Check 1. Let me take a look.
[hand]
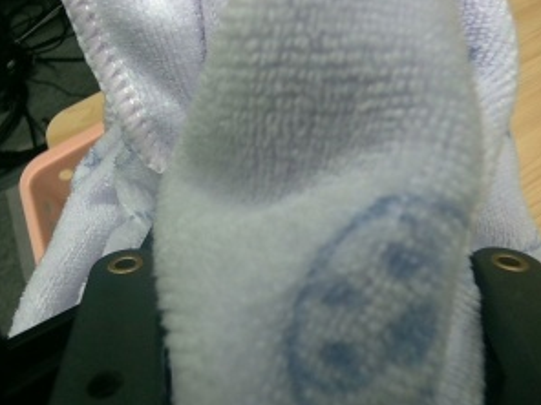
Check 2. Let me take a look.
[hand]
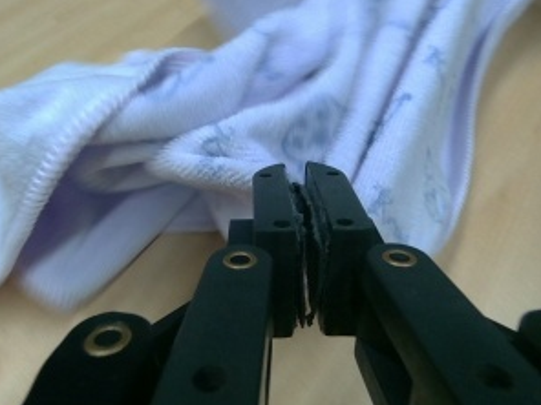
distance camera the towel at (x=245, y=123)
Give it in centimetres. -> 16.0 cm.
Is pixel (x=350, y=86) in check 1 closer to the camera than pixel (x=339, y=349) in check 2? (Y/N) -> Y.
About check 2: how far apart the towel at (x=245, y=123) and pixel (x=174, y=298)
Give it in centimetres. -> 8.1 cm.
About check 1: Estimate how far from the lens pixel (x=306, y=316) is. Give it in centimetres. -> 6.3 cm.
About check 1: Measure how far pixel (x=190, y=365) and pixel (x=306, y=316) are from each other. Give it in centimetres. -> 2.0 cm.
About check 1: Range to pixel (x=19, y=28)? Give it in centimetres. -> 145.8 cm.
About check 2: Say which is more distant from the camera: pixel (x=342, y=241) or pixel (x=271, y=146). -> Pixel (x=271, y=146).
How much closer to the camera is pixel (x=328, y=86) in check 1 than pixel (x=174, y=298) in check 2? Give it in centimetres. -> 10.7 cm.
